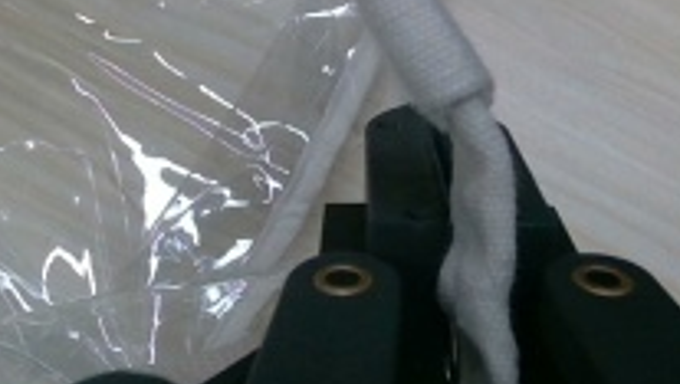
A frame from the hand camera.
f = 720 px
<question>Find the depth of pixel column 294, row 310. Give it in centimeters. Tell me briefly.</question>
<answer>In this image, the depth of pixel column 294, row 310 is roughly 7.0 centimeters.</answer>
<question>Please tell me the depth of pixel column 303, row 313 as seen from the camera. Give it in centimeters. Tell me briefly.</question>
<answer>Pixel column 303, row 313 lies at roughly 7.0 centimeters from the camera.</answer>
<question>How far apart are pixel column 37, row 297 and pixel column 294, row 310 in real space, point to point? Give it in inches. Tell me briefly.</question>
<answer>Measured point to point, pixel column 37, row 297 and pixel column 294, row 310 are 8.2 inches apart.</answer>
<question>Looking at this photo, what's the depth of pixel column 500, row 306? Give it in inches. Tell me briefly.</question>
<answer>Pixel column 500, row 306 has a depth from the camera of 3.0 inches.</answer>
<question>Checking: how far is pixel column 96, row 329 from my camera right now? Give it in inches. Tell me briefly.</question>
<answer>In this image, the depth of pixel column 96, row 329 is roughly 9.9 inches.</answer>
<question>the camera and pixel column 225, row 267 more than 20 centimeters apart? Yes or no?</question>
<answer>Yes</answer>
